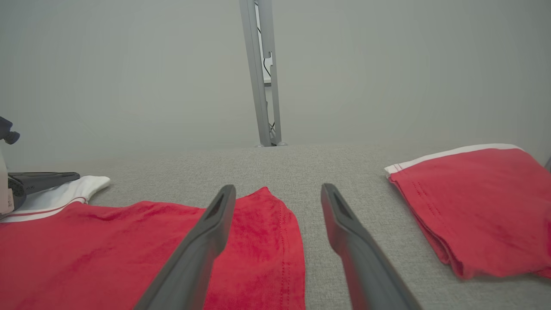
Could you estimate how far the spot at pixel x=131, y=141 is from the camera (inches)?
26.5

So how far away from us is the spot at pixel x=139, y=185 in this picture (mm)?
292

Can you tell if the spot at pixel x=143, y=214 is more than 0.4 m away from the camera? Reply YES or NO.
NO

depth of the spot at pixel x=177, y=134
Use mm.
662

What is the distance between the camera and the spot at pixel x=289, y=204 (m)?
0.230

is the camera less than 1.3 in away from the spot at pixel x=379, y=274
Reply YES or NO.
NO

